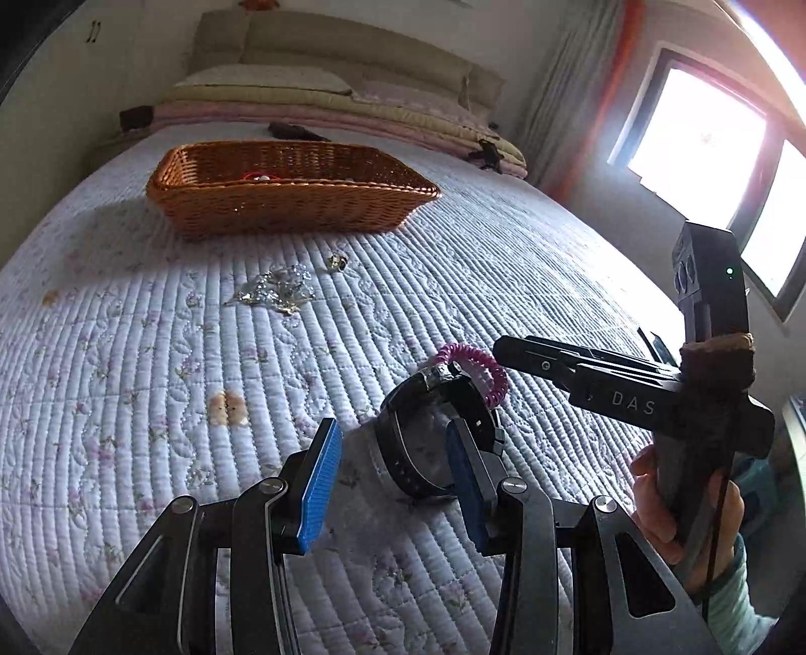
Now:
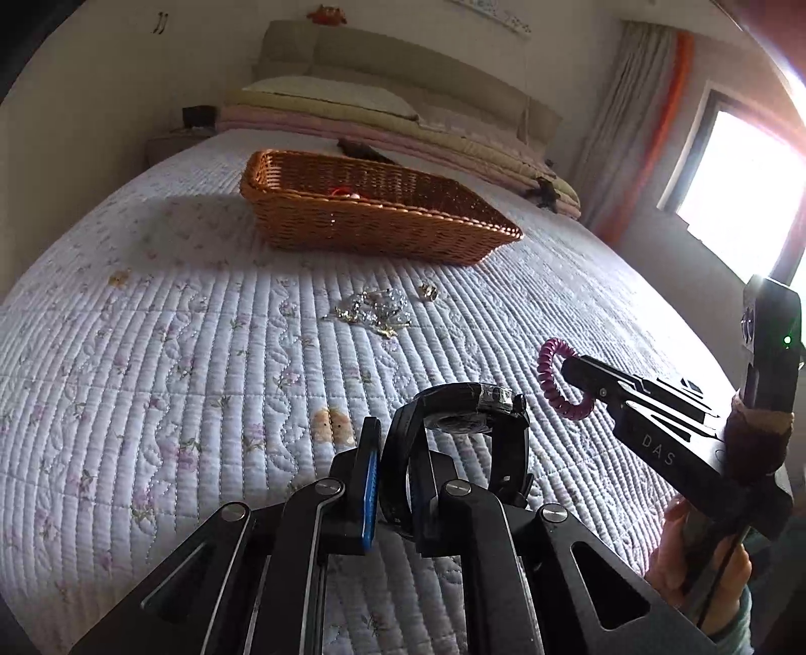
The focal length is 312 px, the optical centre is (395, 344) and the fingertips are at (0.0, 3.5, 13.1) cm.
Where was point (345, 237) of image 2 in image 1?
[253, 219]
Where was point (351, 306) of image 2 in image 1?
[254, 287]
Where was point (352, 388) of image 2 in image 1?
[248, 369]
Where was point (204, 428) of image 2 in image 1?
[118, 425]
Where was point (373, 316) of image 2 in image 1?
[274, 294]
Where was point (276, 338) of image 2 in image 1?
[180, 330]
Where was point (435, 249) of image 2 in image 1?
[347, 218]
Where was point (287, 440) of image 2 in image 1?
[186, 427]
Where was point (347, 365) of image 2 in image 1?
[245, 347]
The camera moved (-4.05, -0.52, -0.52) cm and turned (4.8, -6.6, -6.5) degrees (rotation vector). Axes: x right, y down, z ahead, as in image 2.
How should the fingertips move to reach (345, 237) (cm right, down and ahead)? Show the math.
In image 1: (253, 219)
Lens distortion: too large to triangulate
Depth by eye ≈ 26.2 cm
Right of the camera ≈ -4.4 cm
Down from the camera ≈ -9.5 cm
From the fingertips = (right, down, depth) − fingertips = (-4.4, -9.5, 26.2) − (0.0, 3.5, 13.1) = (-4.4, -13.0, 13.1) cm
Is that point where the fingertips would close? no
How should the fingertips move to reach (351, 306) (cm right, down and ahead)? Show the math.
In image 1: (254, 287)
Lens distortion: too large to triangulate
Depth by eye ≈ 22.6 cm
Right of the camera = (x − centre x) × depth / focal length = (351 − 395) × 22.6 / 312 = -3.2 cm
Down from the camera = (y − centre y) × depth / focal length = (306 − 344) × 22.6 / 312 = -2.8 cm
From the fingertips = (right, down, depth) − fingertips = (-3.2, -2.8, 22.6) − (0.0, 3.5, 13.1) = (-3.2, -6.3, 9.5) cm
Is that point where the fingertips would close? no
